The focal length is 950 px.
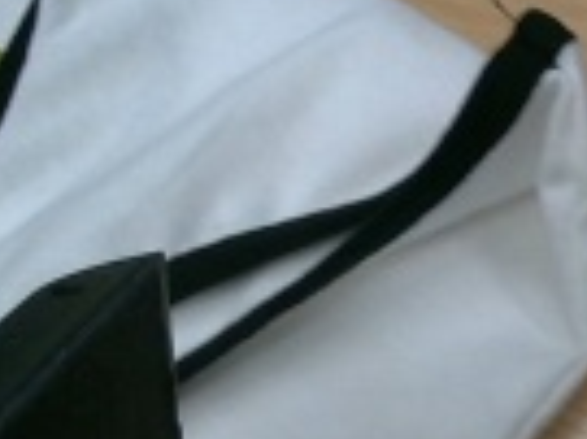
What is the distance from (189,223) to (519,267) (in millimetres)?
65

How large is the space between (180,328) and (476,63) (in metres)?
0.076

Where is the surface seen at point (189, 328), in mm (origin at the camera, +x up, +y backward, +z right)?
(-19, -170, -17)

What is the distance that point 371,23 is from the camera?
0.648 feet

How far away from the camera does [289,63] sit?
19.8cm

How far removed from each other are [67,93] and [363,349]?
0.305 feet

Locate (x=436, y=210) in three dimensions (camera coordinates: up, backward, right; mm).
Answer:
(2, -167, 26)

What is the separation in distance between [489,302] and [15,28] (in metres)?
0.127

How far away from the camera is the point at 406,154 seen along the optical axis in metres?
0.176

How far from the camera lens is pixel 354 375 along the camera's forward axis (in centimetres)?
15.3

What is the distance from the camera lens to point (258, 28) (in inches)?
8.24

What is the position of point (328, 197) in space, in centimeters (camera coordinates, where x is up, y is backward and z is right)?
(0.4, -17.7, 0.7)

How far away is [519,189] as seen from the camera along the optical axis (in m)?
0.164

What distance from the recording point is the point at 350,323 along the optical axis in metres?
0.160

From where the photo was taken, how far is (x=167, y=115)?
8.15 inches

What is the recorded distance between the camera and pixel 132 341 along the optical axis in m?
0.092

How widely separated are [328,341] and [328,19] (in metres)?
0.077
